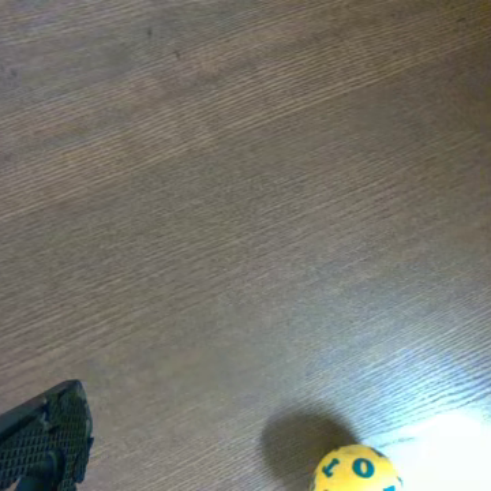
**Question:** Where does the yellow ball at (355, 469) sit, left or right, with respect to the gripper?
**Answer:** right

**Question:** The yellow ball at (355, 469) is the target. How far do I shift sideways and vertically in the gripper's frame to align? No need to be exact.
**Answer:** right by 1 inch and down by 7 inches

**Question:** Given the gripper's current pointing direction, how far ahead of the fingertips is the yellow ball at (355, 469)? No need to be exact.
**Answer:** 5 inches

